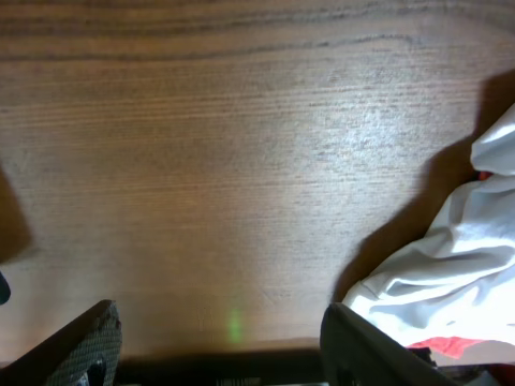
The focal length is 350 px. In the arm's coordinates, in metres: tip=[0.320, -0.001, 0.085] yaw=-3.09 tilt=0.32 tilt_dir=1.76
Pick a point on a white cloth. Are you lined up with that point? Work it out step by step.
White cloth: at (470, 284)
Spot straight below the gripper: (211, 127)
Gap right in the picture ≈ 0.144 m
Gap up in the picture ≈ -0.083 m
Picture right, in the arm's axes = (cos(yaw), sin(yaw)) = (cos(-3.09), sin(-3.09)) = (-0.999, -0.052)
Picture up, in the arm's axes = (-sin(yaw), cos(yaw)) = (0.052, -0.999)
Move = gap right × picture right + gap up × picture up = 0.144 × (-0.999, -0.052) + (-0.083) × (0.052, -0.999) = (-0.148, 0.075) m
Goal = tip + move = (0.320, -0.001) + (-0.148, 0.075) = (0.172, 0.074) m
Length of the move = √((-0.148)² + 0.075²) = 0.166 m
Lined up (within 0.02 m)? 0.166 ≥ 0.02, so no
